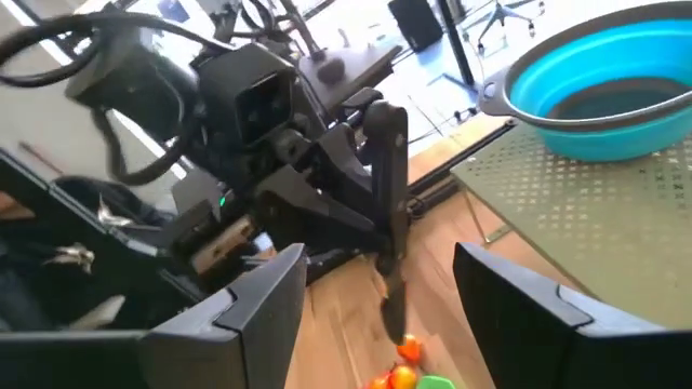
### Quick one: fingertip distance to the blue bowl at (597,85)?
approximately 17.5 inches

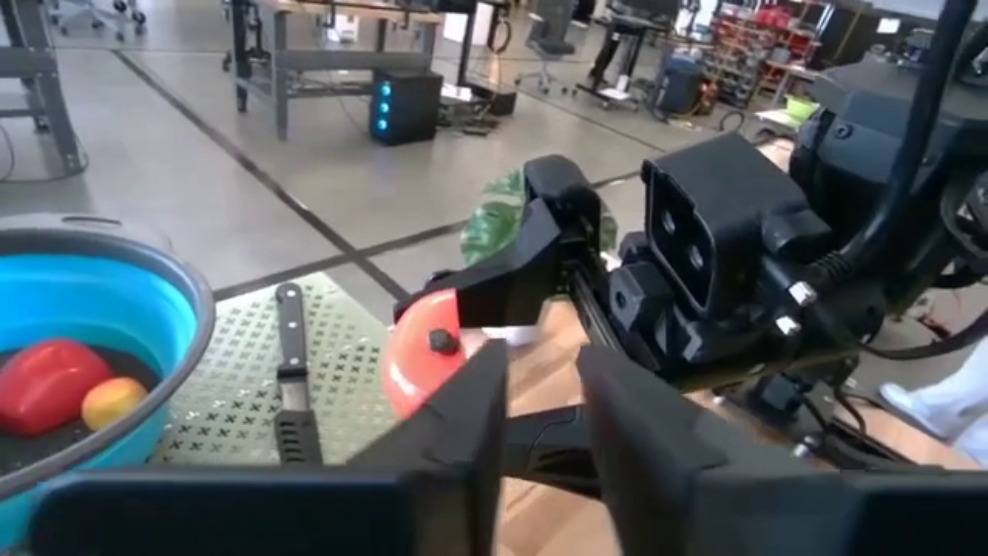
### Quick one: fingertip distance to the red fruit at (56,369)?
approximately 12.6 inches

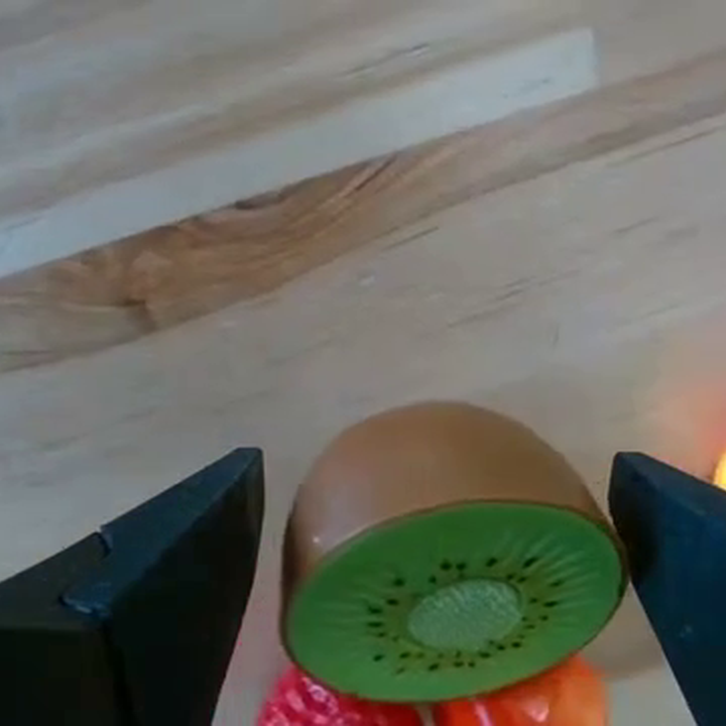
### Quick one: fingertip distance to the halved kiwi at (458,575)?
approximately 1.0 inches

